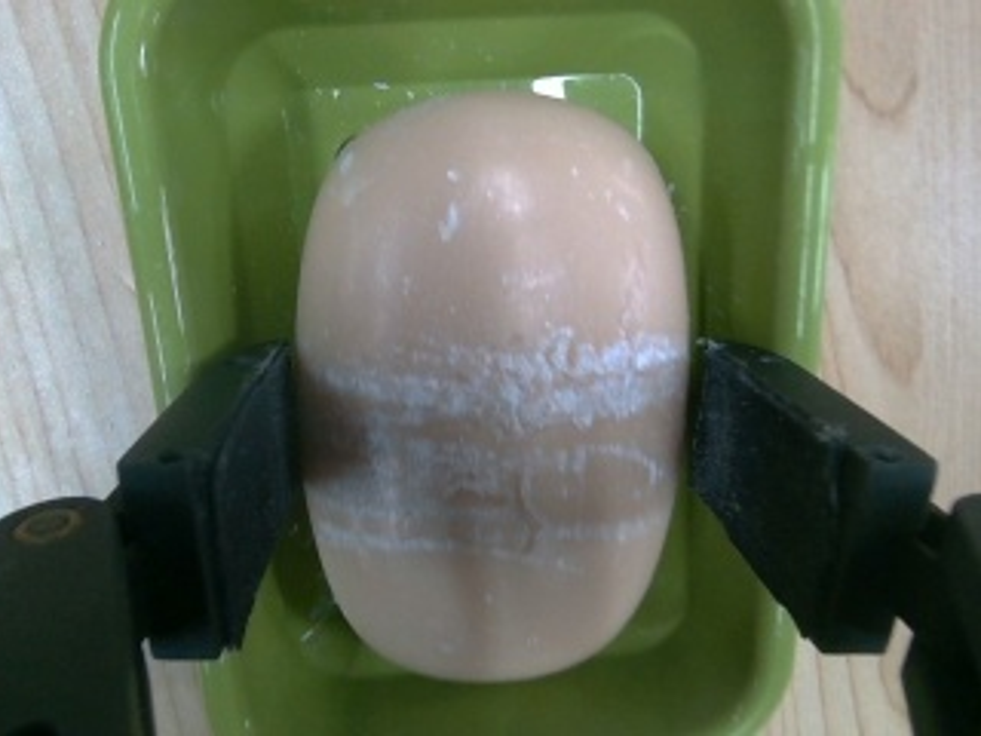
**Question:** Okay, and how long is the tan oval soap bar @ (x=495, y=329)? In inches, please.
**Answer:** 2.7in

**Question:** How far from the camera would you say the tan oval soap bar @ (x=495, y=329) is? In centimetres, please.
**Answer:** 7.0cm

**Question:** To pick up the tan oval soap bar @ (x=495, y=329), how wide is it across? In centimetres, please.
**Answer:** 4.5cm

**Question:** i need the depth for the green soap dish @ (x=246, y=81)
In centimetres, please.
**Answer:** 10.2cm

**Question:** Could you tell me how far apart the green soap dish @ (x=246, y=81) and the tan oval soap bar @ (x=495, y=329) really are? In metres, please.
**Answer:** 0.063m

